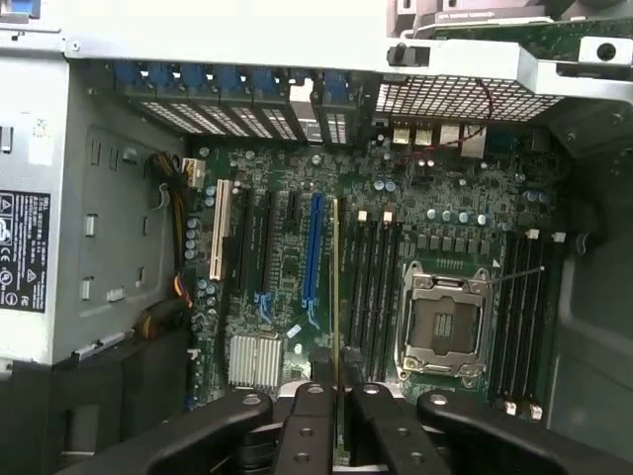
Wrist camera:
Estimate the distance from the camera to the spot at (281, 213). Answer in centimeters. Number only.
34.1
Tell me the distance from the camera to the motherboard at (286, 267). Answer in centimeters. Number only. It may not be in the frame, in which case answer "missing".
34.3
